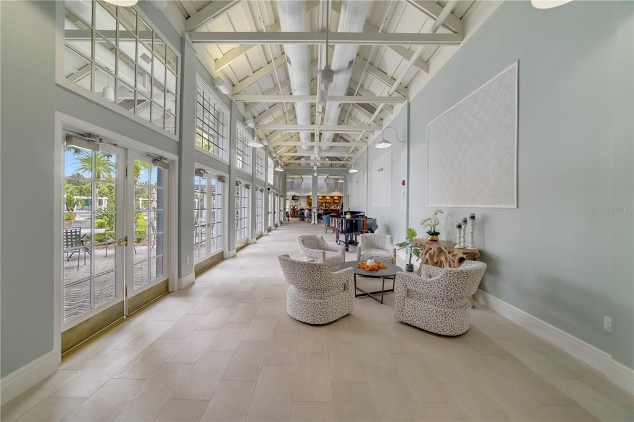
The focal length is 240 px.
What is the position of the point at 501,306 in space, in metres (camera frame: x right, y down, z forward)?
(2.40, 1.24, 3.12)

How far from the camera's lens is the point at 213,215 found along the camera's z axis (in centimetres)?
549

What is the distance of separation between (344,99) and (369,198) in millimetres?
5454

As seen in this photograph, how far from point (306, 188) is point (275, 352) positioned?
1899cm

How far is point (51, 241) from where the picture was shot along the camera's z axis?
193 cm

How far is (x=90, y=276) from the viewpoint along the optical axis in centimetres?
246

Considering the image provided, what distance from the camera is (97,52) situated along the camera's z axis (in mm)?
2428

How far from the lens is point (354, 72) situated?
22.1ft

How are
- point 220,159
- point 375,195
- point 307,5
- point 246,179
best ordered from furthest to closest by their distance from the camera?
point 375,195 > point 246,179 > point 220,159 > point 307,5

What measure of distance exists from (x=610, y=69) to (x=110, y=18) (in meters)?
4.76

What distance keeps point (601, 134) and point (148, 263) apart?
203 inches

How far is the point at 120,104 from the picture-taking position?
2.72 metres

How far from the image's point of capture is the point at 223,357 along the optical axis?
219cm

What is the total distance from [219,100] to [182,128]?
1.86 m

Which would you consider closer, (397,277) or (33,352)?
(33,352)

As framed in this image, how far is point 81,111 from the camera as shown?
7.14 ft

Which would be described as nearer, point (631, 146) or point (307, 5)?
point (631, 146)

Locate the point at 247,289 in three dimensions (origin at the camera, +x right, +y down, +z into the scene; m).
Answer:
(-1.15, 1.30, 4.00)

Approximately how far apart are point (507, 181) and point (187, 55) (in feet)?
16.6

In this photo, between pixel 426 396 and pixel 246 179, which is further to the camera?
pixel 246 179

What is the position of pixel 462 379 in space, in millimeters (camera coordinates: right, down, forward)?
(1178, 1363, 1940)

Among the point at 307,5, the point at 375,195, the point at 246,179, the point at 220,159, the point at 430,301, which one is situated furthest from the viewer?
the point at 375,195

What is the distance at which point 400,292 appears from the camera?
9.18 feet
